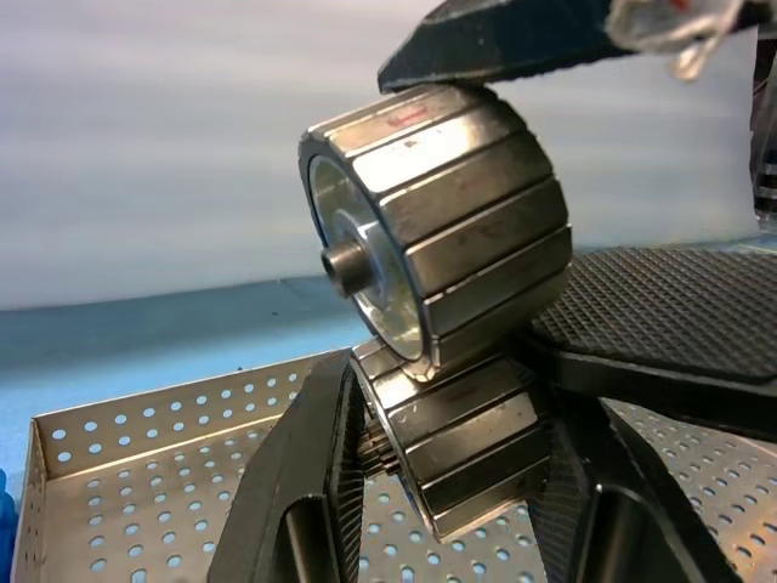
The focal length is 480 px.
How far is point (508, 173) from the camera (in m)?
0.064
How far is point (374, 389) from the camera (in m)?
0.076
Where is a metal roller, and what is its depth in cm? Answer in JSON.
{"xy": [435, 197], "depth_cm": 6.2}
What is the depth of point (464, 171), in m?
0.063
